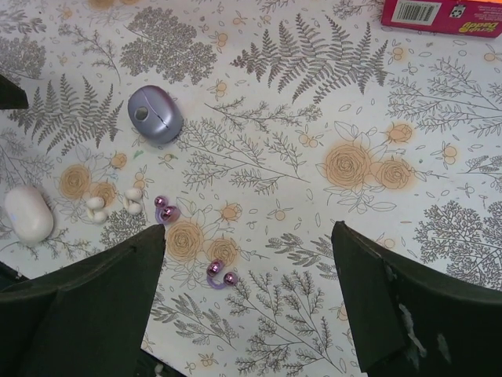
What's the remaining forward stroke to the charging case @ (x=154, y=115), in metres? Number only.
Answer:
0.171
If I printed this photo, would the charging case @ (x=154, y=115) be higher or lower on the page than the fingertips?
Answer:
higher
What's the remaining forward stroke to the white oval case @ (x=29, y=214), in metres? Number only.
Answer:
0.104
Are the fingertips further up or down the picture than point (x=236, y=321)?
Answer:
up
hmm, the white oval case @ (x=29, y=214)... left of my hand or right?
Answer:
left
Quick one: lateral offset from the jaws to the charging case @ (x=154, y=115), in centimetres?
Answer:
left: 9.4
